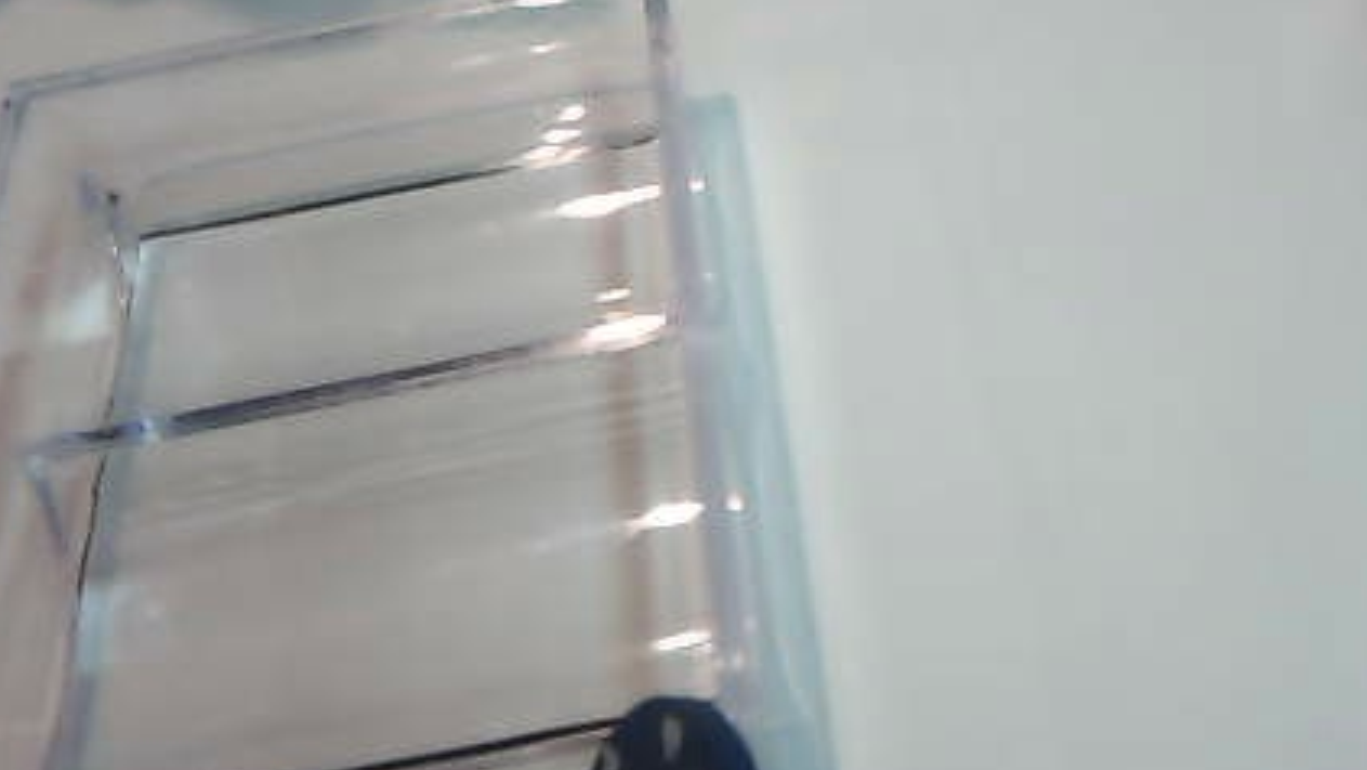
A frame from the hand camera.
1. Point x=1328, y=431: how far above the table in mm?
0
